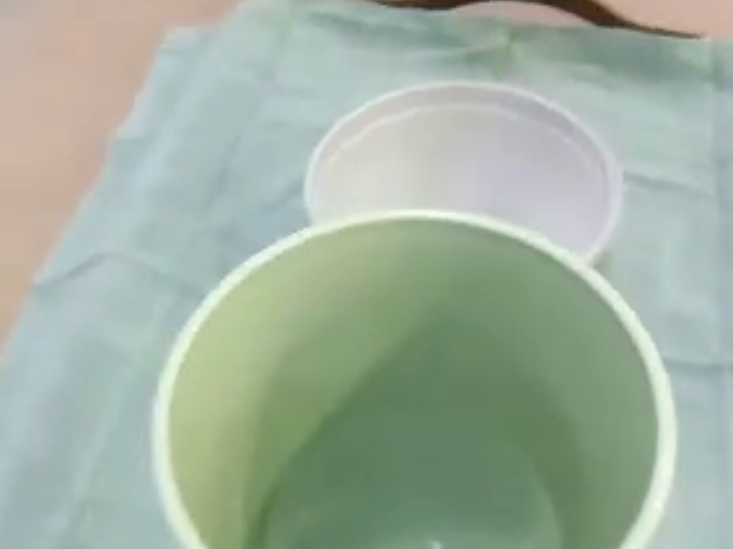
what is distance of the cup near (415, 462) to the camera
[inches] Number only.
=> 9.2
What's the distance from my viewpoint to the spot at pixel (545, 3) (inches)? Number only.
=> 18.3
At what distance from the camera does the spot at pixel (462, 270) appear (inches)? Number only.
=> 7.3
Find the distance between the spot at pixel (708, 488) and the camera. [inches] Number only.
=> 12.1
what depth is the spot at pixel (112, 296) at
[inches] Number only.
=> 14.2
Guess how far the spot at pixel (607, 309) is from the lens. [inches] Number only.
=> 6.5
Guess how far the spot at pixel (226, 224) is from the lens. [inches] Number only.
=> 15.6
